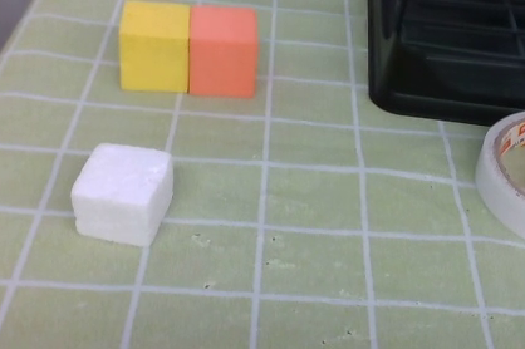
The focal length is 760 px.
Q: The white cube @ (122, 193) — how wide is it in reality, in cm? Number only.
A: 4.1
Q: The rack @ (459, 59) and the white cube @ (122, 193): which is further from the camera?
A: rack
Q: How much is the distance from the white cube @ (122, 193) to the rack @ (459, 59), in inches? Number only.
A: 7.7
